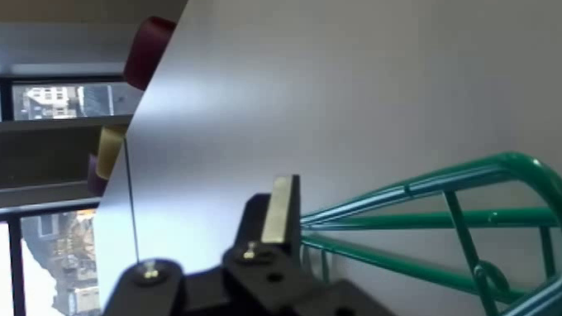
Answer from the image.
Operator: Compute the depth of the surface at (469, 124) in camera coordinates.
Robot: The surface at (469, 124) has a depth from the camera of 11.7 in.
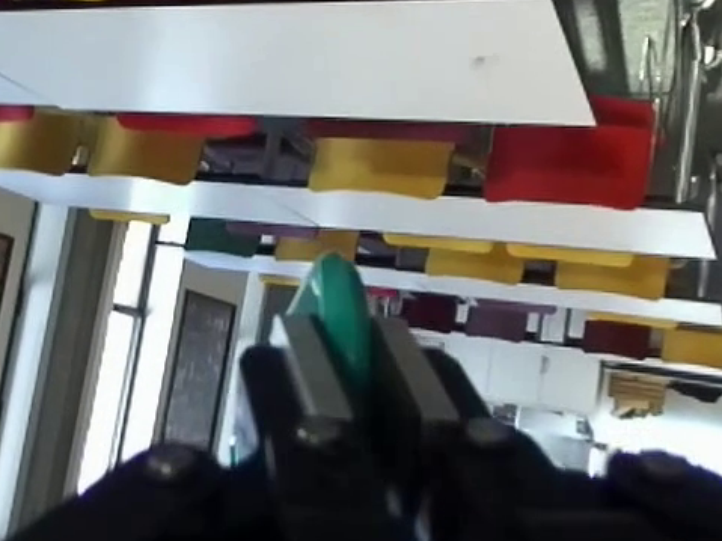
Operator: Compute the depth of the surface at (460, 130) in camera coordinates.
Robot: The surface at (460, 130) has a depth from the camera of 122.9 in.
